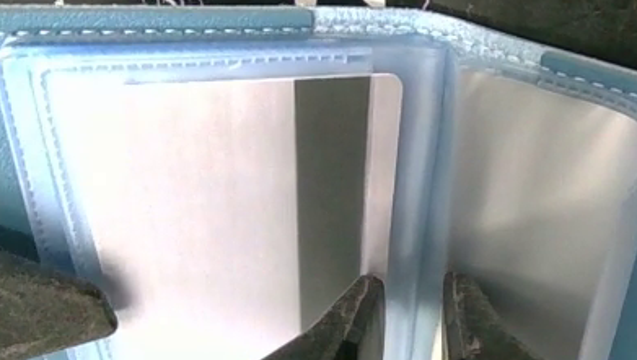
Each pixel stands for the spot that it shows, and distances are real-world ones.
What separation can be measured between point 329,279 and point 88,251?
4.3 centimetres

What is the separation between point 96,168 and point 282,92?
31 millimetres

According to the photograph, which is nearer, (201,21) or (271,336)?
(201,21)

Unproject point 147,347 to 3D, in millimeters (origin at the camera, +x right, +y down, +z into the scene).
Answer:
(-32, 32, 142)

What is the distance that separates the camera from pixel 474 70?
120mm

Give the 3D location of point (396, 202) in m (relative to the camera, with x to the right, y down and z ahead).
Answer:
(0.015, 0.004, 0.134)

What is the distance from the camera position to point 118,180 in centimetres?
12.0

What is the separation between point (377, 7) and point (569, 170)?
0.148 ft

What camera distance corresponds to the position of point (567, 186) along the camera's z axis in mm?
117

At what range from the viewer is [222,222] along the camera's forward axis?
128mm

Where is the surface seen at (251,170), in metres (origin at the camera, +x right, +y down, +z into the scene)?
(-0.011, -0.002, 0.123)

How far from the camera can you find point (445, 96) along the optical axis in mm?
124

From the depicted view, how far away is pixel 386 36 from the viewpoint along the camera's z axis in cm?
12.4

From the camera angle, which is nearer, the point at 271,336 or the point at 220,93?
the point at 220,93

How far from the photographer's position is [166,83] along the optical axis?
0.113m

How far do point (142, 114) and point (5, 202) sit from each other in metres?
0.027

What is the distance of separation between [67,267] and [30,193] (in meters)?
0.017

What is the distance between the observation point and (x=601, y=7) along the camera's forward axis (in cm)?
10.7

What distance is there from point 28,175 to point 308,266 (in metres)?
0.050

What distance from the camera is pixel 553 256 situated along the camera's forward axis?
123mm

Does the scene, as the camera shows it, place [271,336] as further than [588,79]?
Yes
